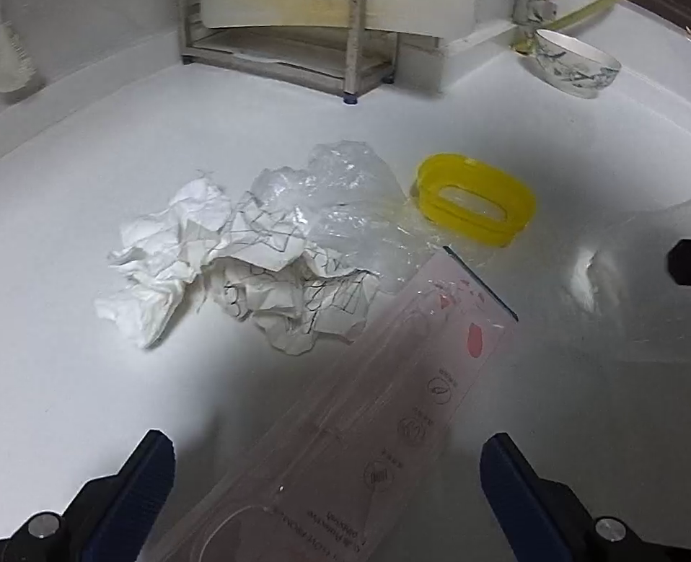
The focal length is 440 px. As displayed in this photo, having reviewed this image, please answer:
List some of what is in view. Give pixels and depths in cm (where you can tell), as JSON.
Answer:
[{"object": "patterned bowl", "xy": [578, 63], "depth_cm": 41.4}, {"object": "metal rack", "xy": [271, 9], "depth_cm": 34.0}, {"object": "clear glass bowl", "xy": [638, 298]}, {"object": "crumpled clear plastic film", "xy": [350, 203]}, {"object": "brush", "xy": [1, 23]}, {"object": "yellow-rimmed lid", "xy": [477, 200], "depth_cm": 27.3}]

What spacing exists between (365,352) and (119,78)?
377mm

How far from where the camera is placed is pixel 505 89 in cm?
43.0

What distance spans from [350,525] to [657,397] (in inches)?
6.67

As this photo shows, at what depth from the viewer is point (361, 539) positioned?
13.3 centimetres

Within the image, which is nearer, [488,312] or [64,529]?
[64,529]

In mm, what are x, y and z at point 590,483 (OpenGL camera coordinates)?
(104, -82, -151)

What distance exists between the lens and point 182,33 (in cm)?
39.4

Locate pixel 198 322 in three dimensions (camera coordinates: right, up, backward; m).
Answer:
(-0.066, -0.018, -0.192)

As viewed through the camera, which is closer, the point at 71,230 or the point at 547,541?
the point at 547,541

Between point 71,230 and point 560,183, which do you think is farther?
point 560,183

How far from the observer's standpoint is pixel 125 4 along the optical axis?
331mm

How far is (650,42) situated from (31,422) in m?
0.78

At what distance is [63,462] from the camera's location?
0.454ft

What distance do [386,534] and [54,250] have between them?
0.23 m

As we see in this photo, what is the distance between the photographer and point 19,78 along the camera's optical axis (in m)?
0.27

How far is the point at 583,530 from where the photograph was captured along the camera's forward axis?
0.07m

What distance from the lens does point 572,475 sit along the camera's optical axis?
15.3 cm
